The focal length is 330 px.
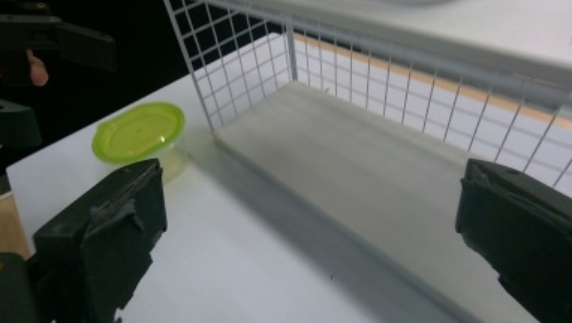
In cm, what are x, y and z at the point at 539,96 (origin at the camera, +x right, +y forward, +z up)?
(9.7, 12.4, 2.5)

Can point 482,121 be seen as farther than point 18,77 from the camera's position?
Yes

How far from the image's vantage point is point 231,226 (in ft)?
1.080

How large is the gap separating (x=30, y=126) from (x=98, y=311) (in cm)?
13.9

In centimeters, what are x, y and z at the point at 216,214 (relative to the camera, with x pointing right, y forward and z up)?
(-7.3, 34.3, -5.6)

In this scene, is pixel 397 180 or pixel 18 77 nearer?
pixel 18 77

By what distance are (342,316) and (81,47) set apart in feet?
0.908

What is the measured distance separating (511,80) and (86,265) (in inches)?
6.04

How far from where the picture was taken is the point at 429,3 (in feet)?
0.519

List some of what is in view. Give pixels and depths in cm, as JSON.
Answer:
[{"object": "green-lidded cup", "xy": [140, 133], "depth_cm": 36.6}]

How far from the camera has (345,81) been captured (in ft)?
1.593

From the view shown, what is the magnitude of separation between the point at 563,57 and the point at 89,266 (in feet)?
0.512

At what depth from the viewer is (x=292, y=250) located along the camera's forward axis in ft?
0.990

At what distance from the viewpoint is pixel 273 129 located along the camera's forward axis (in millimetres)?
407

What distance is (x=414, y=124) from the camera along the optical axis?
400mm

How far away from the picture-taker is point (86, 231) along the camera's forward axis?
60 millimetres

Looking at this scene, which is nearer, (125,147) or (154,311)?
(154,311)

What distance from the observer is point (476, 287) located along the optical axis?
243 mm
